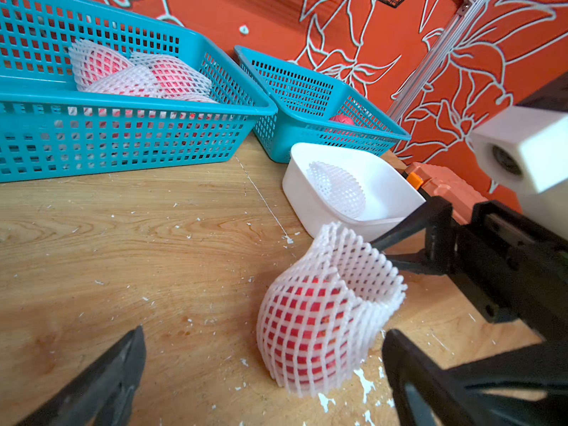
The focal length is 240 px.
- Can you estimate how far the surface at (63, 173) is from the surface at (119, 124)?
- roughly 81mm
- Is the surface at (63, 173) further back in the scene than the surface at (381, 48)?
- nope
- I'm trying to tell which is farther from the camera, the surface at (79, 141) or the surface at (120, 59).
- the surface at (120, 59)
- Let me know the depth of the surface at (225, 261).
- roughly 258mm
- Tell me if the surface at (485, 98) is nearer to the camera than 1000mm.
- yep
- What is the depth value of the surface at (119, 124)?
- roughly 219mm
